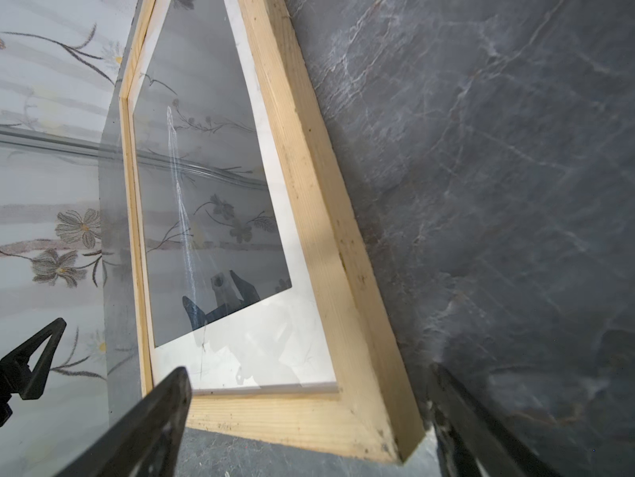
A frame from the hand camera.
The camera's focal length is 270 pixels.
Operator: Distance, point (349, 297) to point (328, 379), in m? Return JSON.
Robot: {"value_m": 0.044}
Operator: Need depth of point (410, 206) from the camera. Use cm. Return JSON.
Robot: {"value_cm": 11.0}
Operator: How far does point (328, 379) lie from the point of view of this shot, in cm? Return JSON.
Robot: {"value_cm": 12.8}
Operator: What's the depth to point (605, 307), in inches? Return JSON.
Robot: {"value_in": 2.9}
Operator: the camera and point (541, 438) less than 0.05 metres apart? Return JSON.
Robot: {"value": false}
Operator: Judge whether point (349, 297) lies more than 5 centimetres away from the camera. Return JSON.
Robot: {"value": true}
